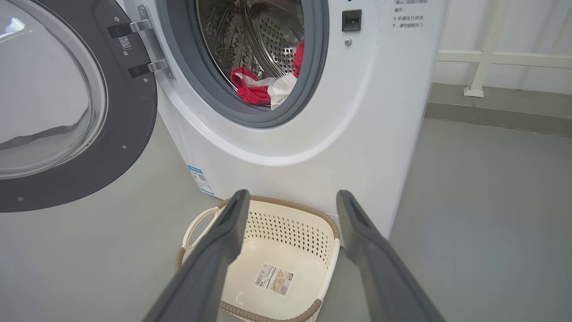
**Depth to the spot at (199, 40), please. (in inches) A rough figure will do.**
That's 18 in.

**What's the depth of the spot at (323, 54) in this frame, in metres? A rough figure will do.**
0.29 m or so.

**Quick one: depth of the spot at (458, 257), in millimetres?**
Somewhere near 457 mm.

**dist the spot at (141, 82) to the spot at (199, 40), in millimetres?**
Estimated: 144 mm.

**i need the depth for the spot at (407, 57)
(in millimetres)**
Close to 225 mm.

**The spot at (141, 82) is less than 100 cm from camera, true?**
Yes

